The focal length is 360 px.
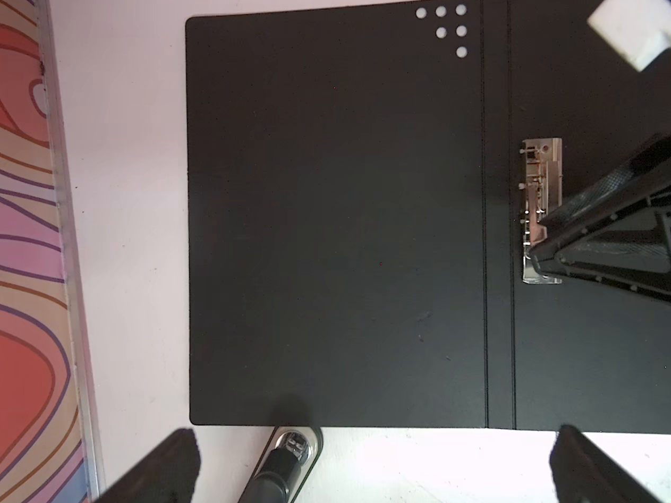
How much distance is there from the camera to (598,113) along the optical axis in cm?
24.4

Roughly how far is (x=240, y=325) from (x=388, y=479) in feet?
0.54

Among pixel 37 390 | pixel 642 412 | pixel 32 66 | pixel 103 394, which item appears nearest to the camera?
pixel 642 412

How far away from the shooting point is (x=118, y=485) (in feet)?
0.25

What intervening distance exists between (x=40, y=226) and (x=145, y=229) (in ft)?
0.44

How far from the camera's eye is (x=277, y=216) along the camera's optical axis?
11.49 inches

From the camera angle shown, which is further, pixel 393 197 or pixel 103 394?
pixel 103 394

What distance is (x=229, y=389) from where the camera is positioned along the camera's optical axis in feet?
0.98

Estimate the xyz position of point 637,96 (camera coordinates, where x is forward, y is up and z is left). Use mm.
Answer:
(238, 105, -220)

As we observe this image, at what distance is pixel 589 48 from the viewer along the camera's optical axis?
0.24 meters

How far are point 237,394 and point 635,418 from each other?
0.998ft

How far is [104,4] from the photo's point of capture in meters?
0.32

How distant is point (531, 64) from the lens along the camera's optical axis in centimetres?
25.2

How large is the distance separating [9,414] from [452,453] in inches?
14.57

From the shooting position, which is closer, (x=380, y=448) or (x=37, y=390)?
(x=380, y=448)

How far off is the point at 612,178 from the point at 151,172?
0.34m

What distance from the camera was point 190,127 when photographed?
30.6 centimetres

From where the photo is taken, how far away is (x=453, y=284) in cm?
26.6

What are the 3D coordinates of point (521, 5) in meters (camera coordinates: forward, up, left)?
(0.253, 0.172, -0.140)

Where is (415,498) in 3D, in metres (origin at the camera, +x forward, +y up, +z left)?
(0.277, -0.182, -0.065)

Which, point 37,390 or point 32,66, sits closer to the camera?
point 37,390

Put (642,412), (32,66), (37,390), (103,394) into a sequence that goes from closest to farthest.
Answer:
(642,412) < (103,394) < (37,390) < (32,66)
